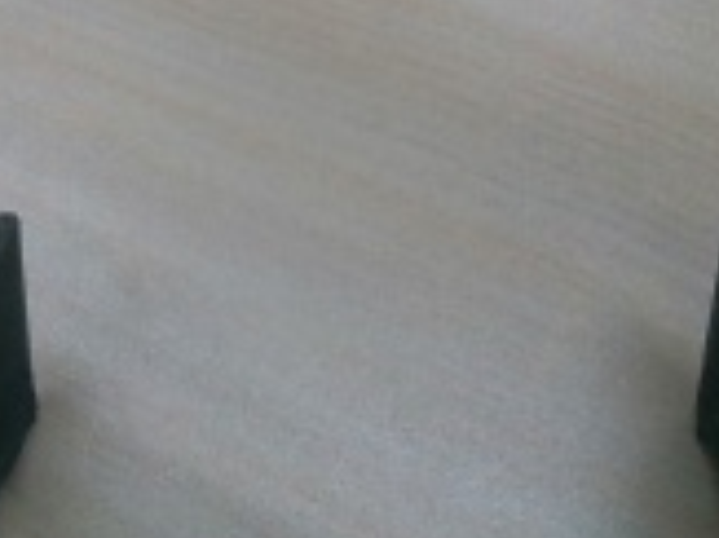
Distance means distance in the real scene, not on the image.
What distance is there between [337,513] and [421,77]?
58 millimetres

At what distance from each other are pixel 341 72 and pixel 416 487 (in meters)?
0.055

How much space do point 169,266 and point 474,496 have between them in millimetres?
43

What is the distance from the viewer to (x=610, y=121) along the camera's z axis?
0.415 ft

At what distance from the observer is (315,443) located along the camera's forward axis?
0.346 feet

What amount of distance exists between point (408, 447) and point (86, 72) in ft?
0.210

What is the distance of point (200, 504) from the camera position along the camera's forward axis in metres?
0.102

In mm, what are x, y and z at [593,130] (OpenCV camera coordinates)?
(30, -18, 126)

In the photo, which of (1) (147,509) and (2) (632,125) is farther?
(2) (632,125)

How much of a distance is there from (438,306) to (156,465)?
37mm

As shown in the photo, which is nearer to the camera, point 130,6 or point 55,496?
point 55,496

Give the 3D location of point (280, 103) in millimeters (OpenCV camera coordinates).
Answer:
(-11, -22, 124)

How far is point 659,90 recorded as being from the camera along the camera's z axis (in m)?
0.129

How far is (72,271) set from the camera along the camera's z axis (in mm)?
112

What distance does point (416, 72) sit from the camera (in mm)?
128

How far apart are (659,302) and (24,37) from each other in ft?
0.291

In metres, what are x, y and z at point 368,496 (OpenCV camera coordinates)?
(0.001, 0.024, 0.104)

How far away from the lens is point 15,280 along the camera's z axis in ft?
0.278

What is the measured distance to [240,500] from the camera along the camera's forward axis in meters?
0.102

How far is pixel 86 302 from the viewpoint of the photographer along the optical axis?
4.35 inches

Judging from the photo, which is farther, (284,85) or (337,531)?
(284,85)
